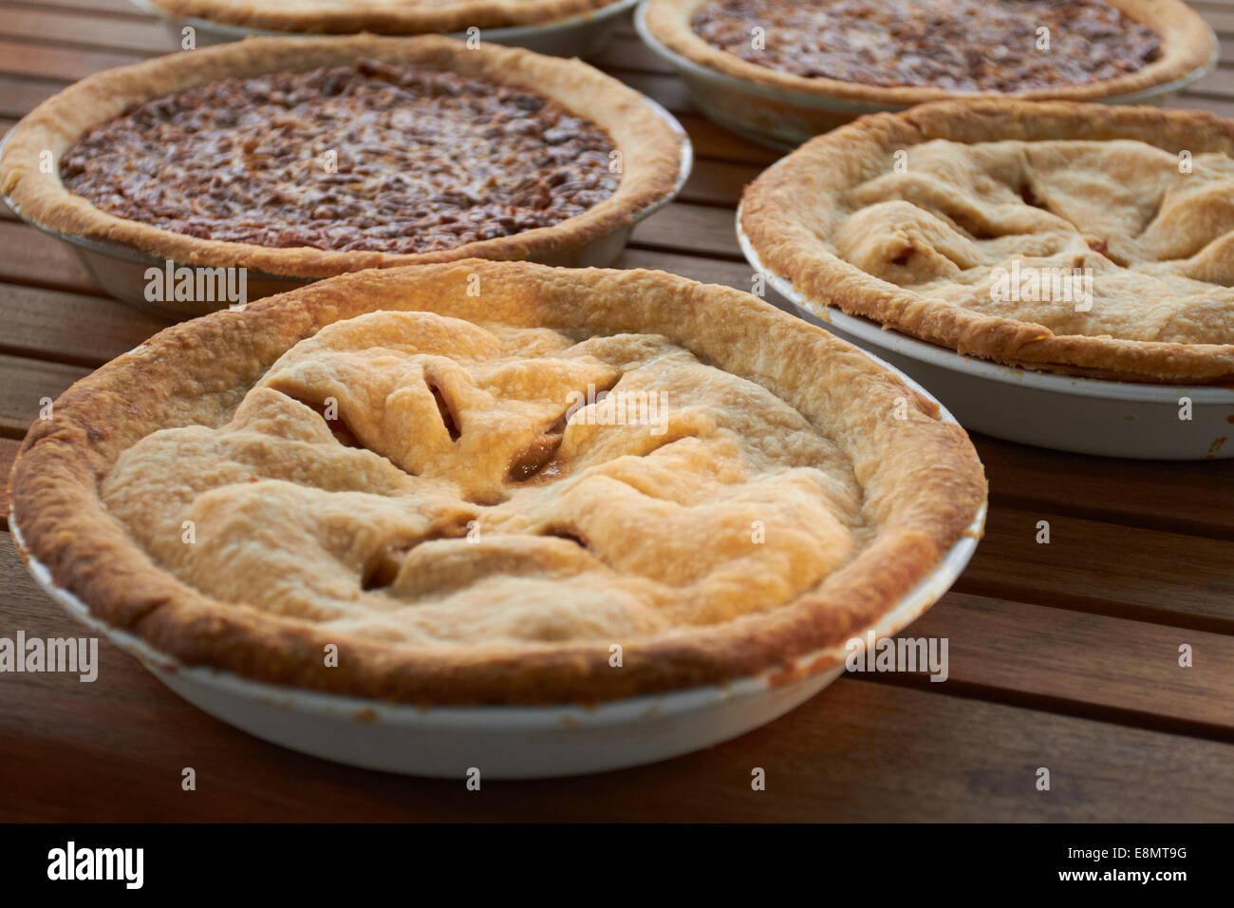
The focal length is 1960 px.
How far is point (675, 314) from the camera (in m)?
0.60
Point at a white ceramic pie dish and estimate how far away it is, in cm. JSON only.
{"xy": [505, 728], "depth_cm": 43.3}
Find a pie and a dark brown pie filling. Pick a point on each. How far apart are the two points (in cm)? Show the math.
Pie: pixel (493, 489), depth ≈ 53.2 cm
Dark brown pie filling: pixel (346, 160), depth ≈ 74.4 cm
Gap in the image plane ≈ 14.0 cm
Depth gap = 74.4 - 53.2 = 21.2 cm
Total distance = √(gap in the image plane² + depth gap²) = √(14.0² + 21.2²) = 25.4 cm
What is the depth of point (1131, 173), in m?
0.73
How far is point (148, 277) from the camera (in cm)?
66.4
